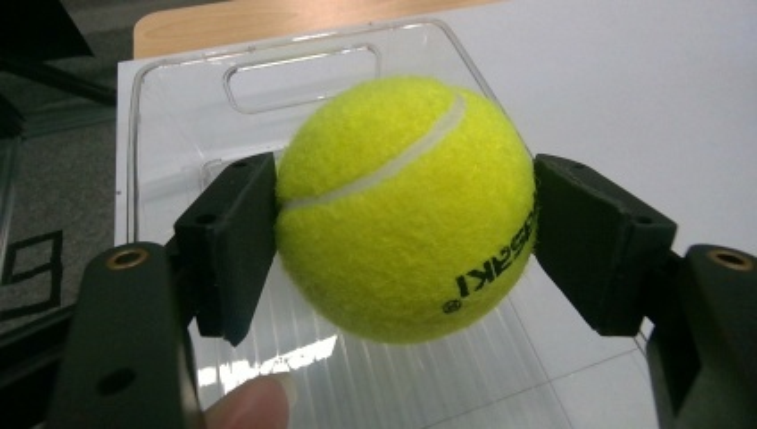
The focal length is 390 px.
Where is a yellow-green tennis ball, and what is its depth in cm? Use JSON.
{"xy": [406, 224], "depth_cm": 6.8}
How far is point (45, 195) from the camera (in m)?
1.025
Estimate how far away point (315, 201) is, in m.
0.075
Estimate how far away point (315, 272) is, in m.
0.077
